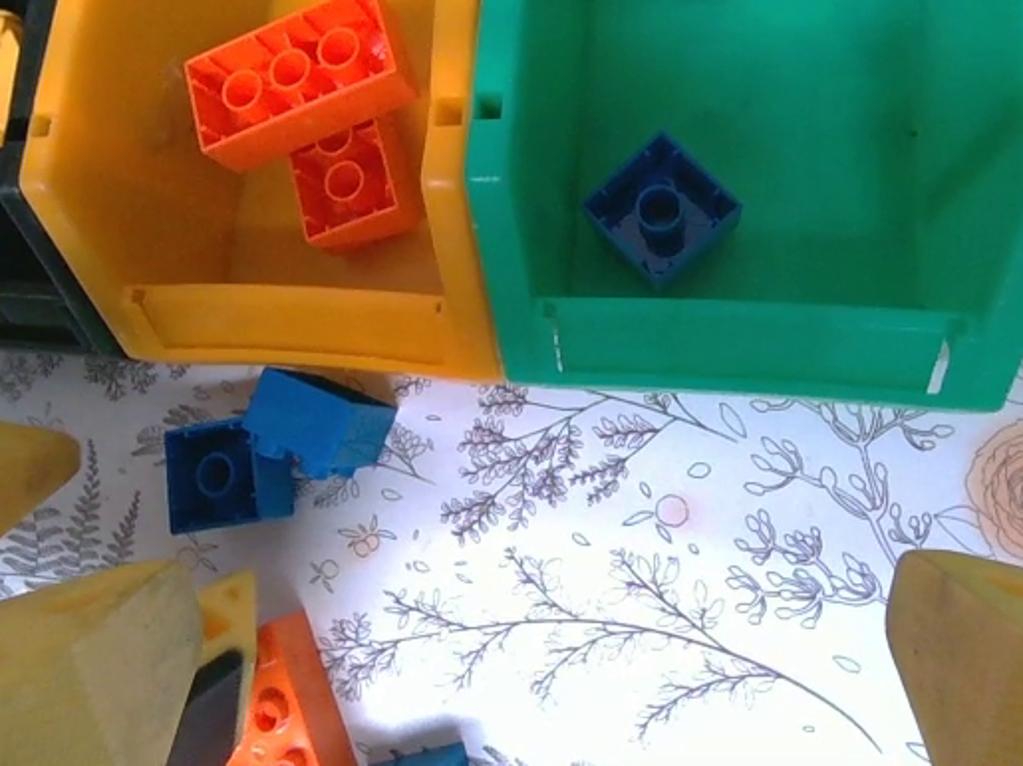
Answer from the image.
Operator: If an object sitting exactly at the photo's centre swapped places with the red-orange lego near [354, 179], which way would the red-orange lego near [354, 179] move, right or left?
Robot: right
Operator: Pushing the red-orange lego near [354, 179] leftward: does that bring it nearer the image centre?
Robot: no
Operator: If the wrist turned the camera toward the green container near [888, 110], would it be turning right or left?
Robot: right
